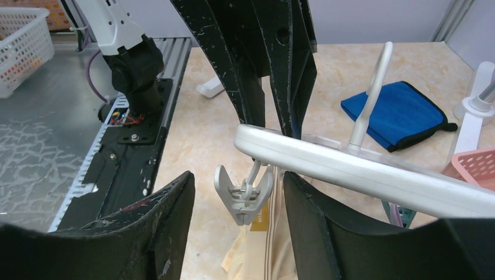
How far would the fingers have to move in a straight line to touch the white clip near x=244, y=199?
Roughly 1.5 centimetres.
